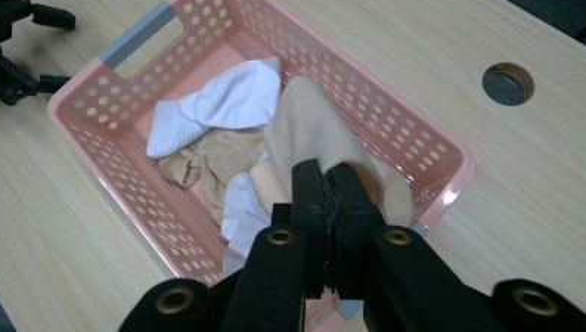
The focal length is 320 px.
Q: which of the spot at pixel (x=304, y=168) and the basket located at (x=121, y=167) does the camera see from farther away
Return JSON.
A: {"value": "basket located at (x=121, y=167)"}
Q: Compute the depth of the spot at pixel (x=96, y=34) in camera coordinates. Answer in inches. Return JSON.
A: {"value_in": 15.7}
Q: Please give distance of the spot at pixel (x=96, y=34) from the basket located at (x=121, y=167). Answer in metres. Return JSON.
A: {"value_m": 0.214}
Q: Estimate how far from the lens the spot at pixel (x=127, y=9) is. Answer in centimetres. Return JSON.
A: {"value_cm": 40.2}
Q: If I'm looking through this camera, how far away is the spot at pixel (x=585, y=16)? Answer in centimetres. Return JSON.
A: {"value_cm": 101.1}
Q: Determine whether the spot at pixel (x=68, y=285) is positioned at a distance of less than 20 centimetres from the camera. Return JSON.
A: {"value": false}
